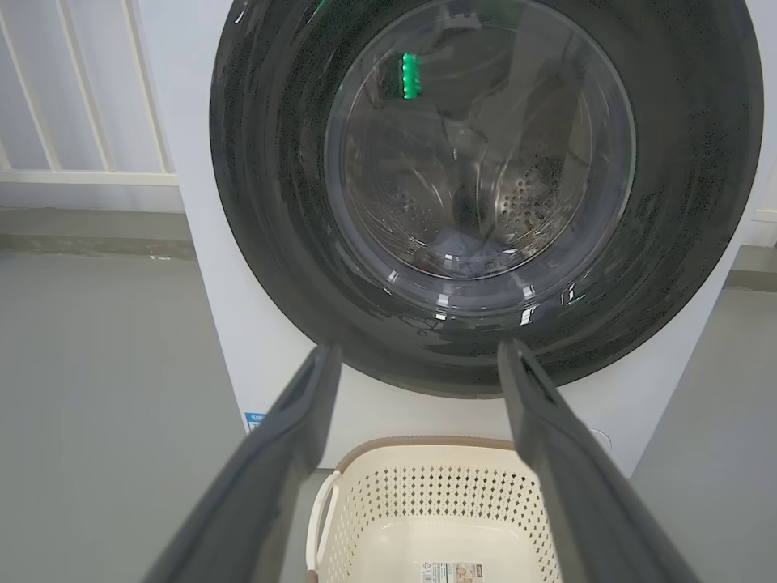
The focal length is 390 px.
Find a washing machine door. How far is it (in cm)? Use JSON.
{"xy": [278, 203], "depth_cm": 35.5}
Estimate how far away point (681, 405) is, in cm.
72.6
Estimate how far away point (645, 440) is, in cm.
53.0
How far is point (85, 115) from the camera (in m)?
0.971
